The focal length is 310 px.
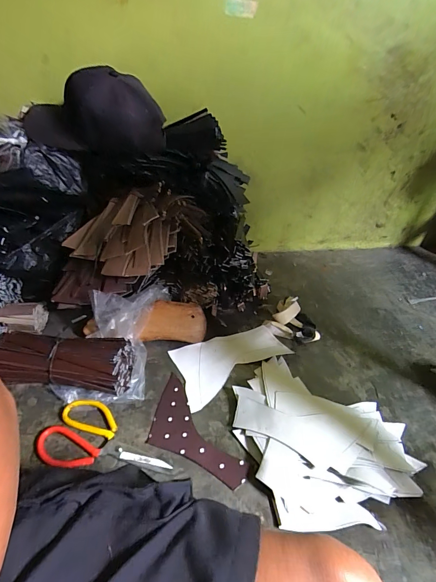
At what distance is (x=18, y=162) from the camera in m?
0.608

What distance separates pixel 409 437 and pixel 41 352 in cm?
63.4

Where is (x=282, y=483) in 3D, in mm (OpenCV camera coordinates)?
(87, 260, 423)

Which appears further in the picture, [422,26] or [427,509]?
[422,26]

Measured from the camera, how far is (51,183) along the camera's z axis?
62.9cm

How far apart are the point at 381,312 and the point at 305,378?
33.2cm

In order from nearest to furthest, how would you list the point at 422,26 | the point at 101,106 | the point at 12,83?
the point at 101,106 → the point at 12,83 → the point at 422,26

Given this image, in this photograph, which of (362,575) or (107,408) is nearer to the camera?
(362,575)

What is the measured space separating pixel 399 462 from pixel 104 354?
0.489 m

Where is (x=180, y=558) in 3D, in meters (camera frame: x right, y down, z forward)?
(-0.028, 0.204, 0.240)

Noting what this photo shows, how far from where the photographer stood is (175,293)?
0.697 metres

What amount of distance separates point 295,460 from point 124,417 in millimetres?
278

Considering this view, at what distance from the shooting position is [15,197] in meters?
0.639

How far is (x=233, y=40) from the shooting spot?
2.429 ft

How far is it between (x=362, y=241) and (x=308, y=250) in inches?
7.57

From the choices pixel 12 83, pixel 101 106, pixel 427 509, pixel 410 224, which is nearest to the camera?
pixel 427 509

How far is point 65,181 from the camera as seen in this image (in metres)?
0.637

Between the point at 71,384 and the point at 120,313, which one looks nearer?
the point at 71,384

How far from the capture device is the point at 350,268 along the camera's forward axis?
3.127ft

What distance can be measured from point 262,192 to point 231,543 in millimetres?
802

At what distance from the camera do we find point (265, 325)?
71.7 cm

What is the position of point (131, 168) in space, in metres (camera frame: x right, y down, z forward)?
(-0.173, -0.243, 0.625)

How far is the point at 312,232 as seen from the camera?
100.8cm
